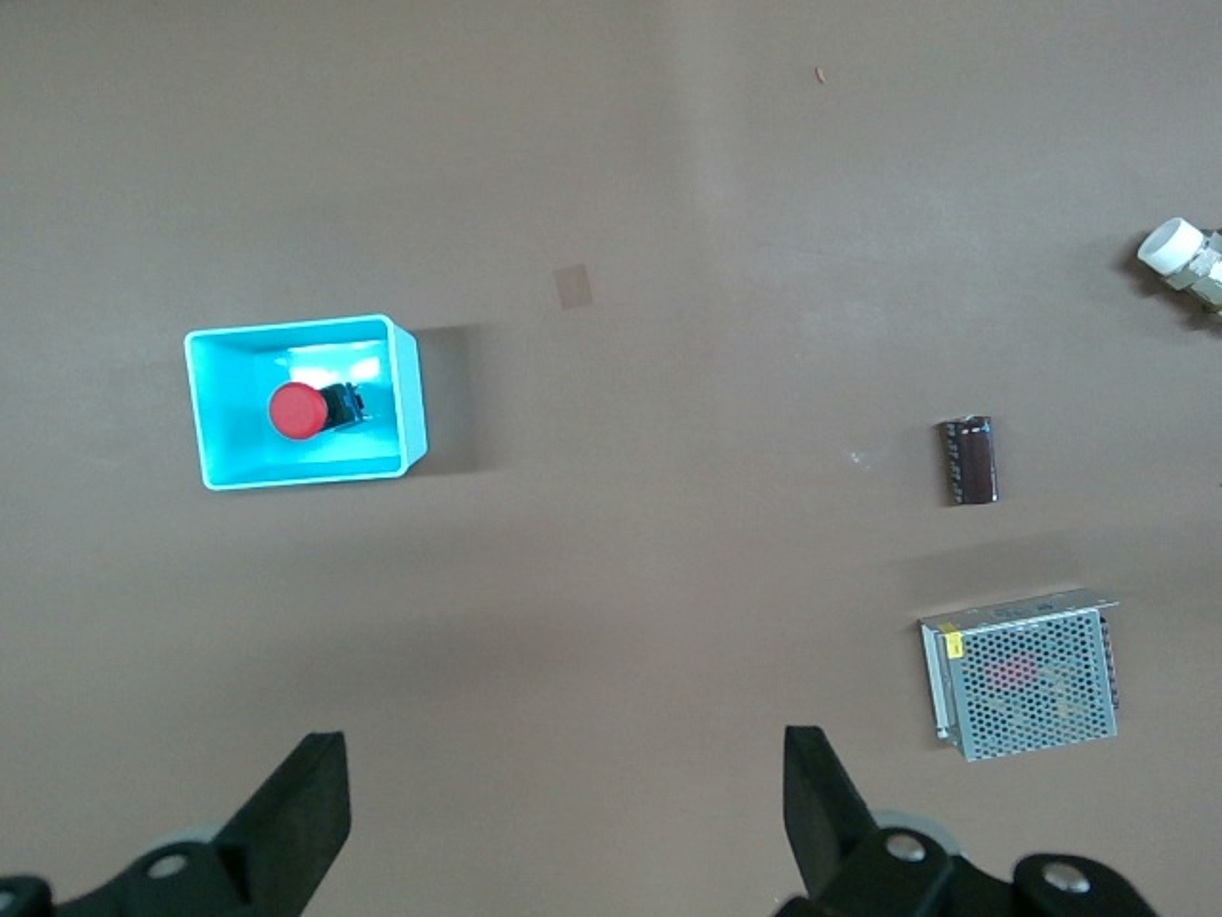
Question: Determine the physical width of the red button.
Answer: around 38mm

